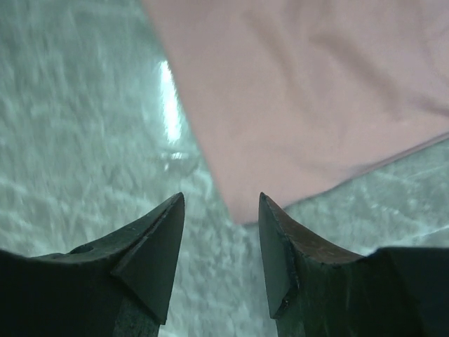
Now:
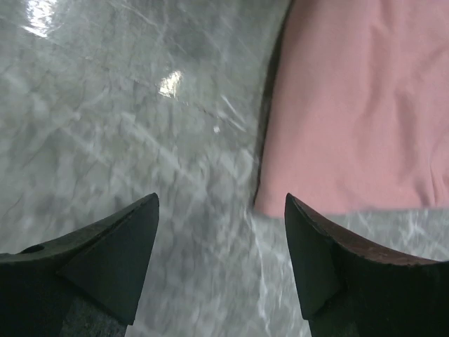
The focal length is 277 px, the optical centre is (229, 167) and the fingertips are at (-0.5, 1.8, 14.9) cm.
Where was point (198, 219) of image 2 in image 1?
[188, 240]
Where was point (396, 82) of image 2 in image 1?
[306, 31]
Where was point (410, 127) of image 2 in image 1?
[354, 57]
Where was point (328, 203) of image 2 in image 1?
[306, 185]
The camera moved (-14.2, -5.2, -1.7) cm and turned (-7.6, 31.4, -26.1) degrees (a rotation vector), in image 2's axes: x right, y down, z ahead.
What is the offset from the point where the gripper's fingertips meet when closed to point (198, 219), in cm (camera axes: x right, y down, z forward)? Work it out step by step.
In image 1: (188, 240)
Lens distortion: small
Without the rotation = (188, 240) rotated by (7.6, -31.4, 26.1) degrees = (-24, 145)
Parallax in x = -24 - 198 = -222 px
Pixels from centre = -24 - 229 = -253 px
Depth = (focal length * move right - pixels from centre * move ahead) / parallax = (277 * (-14.2) - (-253) * (-1.7)) / (-222) = (-3933.4 - 430.1) / (-222) = -4363.5 / (-222) = 19.7 cm
Right of the camera = (x - centre x) * depth / focal length = (198 - 229) * 19.7 / 277 = -2.2 cm
Down from the camera = (y - centre y) * depth / focal length = (219 - 167) * 19.7 / 277 = 3.7 cm
Offset = (right, down, depth) - fingertips = (-2.2, 3.7, 19.7) - (-0.5, 1.8, 14.9) = (-1.7, 1.9, 4.8) cm
If I closed now, would that point be between the fingertips? no
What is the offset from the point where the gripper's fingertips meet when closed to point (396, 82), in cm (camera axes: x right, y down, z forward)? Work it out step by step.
In image 1: (306, 31)
Lens distortion: small
Without the rotation = (306, 31) rotated by (7.6, -31.4, 26.1) degrees = (218, 7)
Parallax in x = 218 - 396 = -178 px
Pixels from centre = 218 - 229 = -11 px
Depth = (focal length * move right - pixels from centre * move ahead) / parallax = (277 * (-14.2) - (-11) * (-1.7)) / (-178) = (-3933.4 - 18.7) / (-178) = -3952.1 / (-178) = 22.2 cm
Right of the camera ~ 13.6 cm
Down from the camera ~ -6.9 cm
Offset = (right, down, depth) - fingertips = (13.6, -6.9, 22.2) - (-0.5, 1.8, 14.9) = (14.1, -8.7, 7.3) cm
If I closed now, would that point be between the fingertips? no
